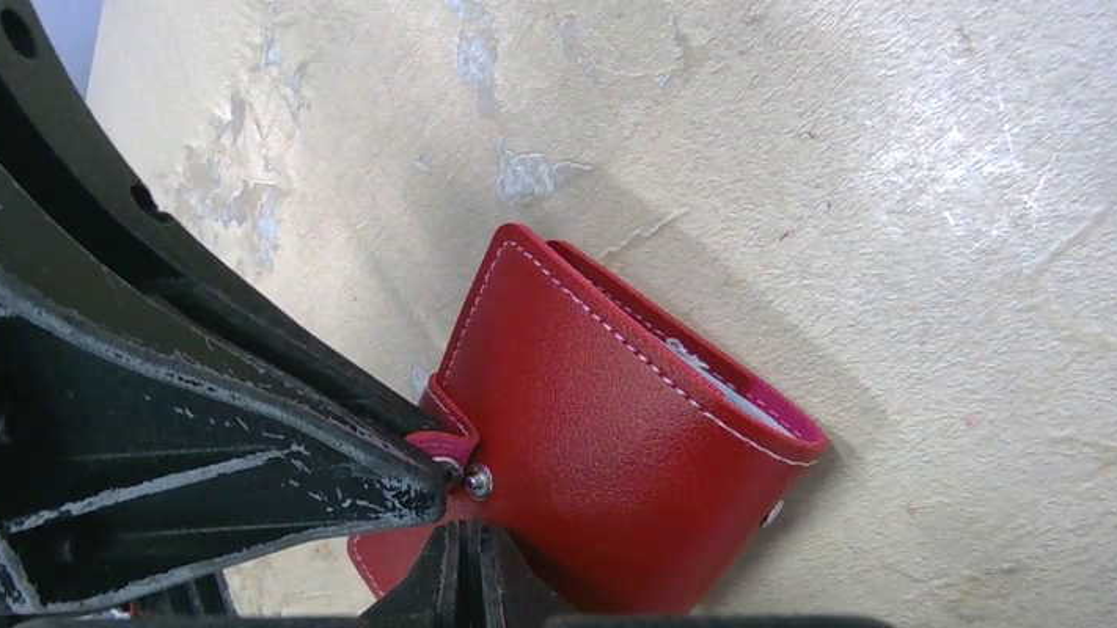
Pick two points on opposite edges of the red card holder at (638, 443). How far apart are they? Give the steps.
Real size: about 7.3 cm
Edge pixels: (451, 340), (742, 546)
Size in the image = sqrt((742 - 451)^2 + (546 - 340)^2) = 357 px
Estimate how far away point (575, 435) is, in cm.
13.3
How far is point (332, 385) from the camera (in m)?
0.139
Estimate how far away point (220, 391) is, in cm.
11.3
